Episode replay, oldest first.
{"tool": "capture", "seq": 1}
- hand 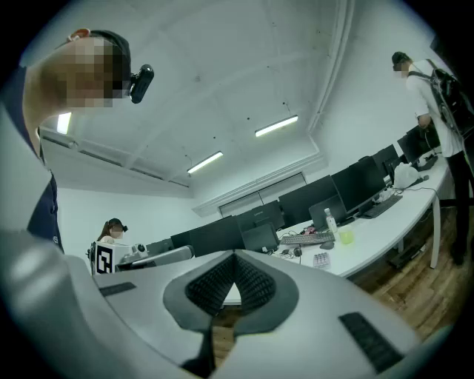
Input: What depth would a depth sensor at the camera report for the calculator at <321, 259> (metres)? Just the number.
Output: 0.46
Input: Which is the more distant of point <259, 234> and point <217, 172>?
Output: point <217, 172>
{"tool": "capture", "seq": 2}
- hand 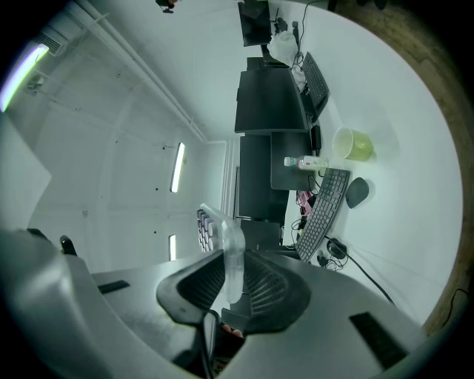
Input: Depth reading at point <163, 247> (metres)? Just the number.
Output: 2.44
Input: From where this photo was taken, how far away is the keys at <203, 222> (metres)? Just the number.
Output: 0.15
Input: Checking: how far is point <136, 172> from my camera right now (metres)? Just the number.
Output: 1.80
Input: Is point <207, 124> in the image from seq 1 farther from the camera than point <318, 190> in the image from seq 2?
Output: yes
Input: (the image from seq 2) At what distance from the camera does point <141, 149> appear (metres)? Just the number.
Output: 1.81
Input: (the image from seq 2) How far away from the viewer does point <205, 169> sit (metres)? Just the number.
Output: 3.43
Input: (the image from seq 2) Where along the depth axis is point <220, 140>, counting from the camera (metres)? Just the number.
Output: 3.45
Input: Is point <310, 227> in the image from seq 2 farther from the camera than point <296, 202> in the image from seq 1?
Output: no
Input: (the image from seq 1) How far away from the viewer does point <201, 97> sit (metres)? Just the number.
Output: 1.64
